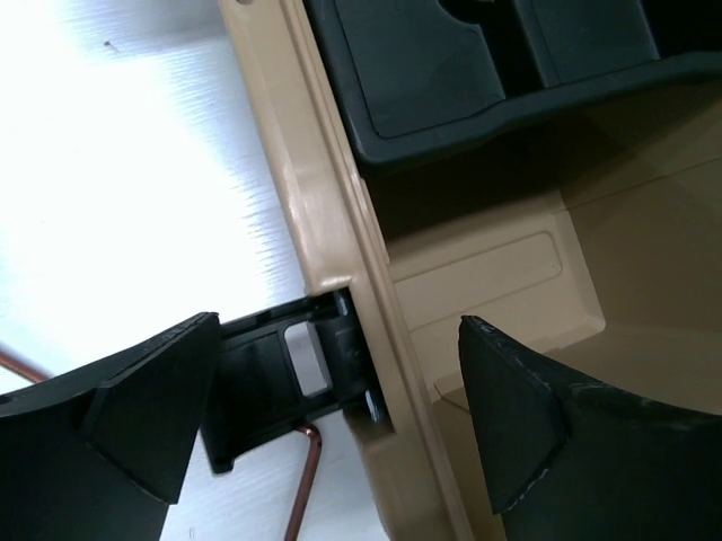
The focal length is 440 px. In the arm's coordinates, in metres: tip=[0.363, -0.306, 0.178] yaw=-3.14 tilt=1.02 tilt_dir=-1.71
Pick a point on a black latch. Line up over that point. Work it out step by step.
Black latch: pixel (283, 378)
Spot straight below the gripper: (333, 324)
Gap right in the picture ≈ -0.015 m
Gap up in the picture ≈ -0.021 m
Picture right, in the arm's axes = (cos(yaw), sin(yaw)) = (cos(-3.14), sin(-3.14)) = (-1.000, -0.002)
Picture up, in the arm's axes = (-sin(yaw), cos(yaw)) = (0.002, -1.000)
Move = gap right × picture right + gap up × picture up = -0.015 × (-1.000, -0.002) + (-0.021) × (0.002, -1.000) = (0.015, 0.021) m
Goal = tip + move = (0.363, -0.306) + (0.015, 0.021) = (0.378, -0.285) m
Distance to move = √(0.015² + 0.021²) = 0.026 m
Lined up before moving (within 0.02 m)? 0.026 ≥ 0.02, so no
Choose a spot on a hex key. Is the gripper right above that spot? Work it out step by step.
Hex key: pixel (301, 486)
Spot straight below the gripper: (333, 324)
Gap right in the picture ≈ 0.008 m (as if seen from straight overhead; perspective puts the point's pixel left of the landing spot)
Gap up in the picture ≈ -0.107 m
Picture right, in the arm's axes = (cos(yaw), sin(yaw)) = (cos(-3.14), sin(-3.14)) = (-1.000, -0.002)
Picture up, in the arm's axes = (-sin(yaw), cos(yaw)) = (0.002, -1.000)
Move = gap right × picture right + gap up × picture up = 0.008 × (-1.000, -0.002) + (-0.107) × (0.002, -1.000) = (-0.008, 0.107) m
Goal = tip + move = (0.363, -0.306) + (-0.008, 0.107) = (0.355, -0.199) m
Distance to move = √((-0.008)² + 0.107²) = 0.107 m
Lined up (within 0.02 m)? 0.107 ≥ 0.02, so no
